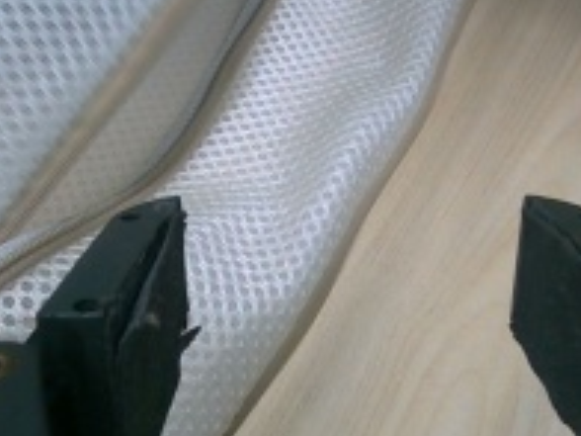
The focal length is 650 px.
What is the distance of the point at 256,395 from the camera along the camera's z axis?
0.17 meters

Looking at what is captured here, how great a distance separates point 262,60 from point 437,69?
5.9 cm

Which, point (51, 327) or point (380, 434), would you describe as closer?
point (51, 327)

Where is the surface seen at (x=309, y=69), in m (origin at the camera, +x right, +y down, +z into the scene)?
(0.006, -0.048, 0.207)

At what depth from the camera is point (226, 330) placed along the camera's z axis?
6.64 inches

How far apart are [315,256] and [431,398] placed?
4.9 centimetres

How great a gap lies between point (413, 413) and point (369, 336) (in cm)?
2.3

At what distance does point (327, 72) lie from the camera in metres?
0.21

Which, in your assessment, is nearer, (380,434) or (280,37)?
(380,434)

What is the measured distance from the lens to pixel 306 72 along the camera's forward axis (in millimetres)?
206

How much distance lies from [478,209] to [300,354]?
70 millimetres

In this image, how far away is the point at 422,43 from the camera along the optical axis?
21.8 cm

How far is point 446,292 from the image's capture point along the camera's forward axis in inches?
7.19

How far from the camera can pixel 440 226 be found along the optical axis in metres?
0.19

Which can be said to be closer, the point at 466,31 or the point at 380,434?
the point at 380,434

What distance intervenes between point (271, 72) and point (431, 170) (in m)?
0.06

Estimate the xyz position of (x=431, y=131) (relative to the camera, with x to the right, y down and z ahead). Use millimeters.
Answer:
(45, -28, 206)

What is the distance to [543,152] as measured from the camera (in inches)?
8.05

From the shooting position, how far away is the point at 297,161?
19.2 centimetres

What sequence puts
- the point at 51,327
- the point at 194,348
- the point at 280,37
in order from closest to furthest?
the point at 51,327 → the point at 194,348 → the point at 280,37

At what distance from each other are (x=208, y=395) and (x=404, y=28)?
0.14 meters

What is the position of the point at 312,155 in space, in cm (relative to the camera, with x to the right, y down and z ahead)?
(0.7, -1.9, 19.3)

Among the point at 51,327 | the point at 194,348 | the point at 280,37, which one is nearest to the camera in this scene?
the point at 51,327
